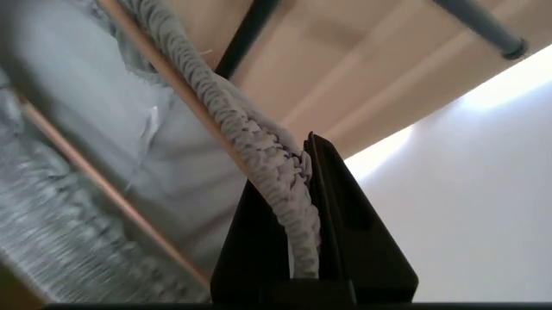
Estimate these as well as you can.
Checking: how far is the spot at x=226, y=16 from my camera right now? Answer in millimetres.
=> roughly 555 mm
